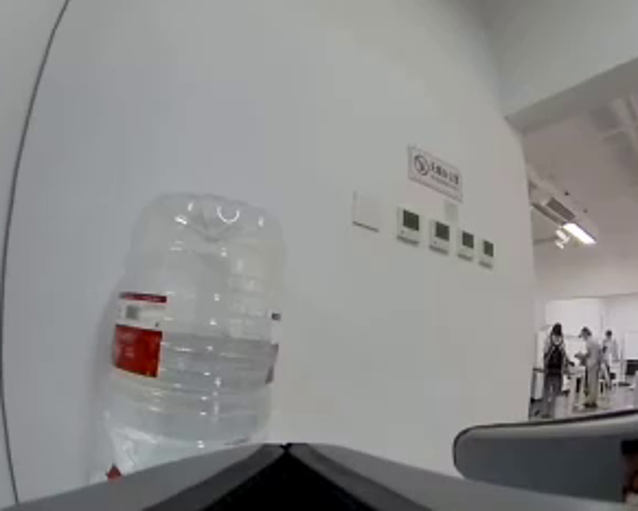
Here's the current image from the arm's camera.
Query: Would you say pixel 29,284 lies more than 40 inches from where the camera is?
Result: No.
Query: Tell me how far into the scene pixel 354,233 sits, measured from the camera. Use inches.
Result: It's roughly 33.9 inches from the lens.
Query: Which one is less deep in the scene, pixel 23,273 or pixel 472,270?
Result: It's pixel 23,273.
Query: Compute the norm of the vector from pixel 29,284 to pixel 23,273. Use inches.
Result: About 0.9 inches.
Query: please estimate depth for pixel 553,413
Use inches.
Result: Its depth is about 196.0 inches.
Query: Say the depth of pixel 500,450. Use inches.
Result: 4.5 inches, roughly.
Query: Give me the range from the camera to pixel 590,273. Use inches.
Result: Close to 211.1 inches.
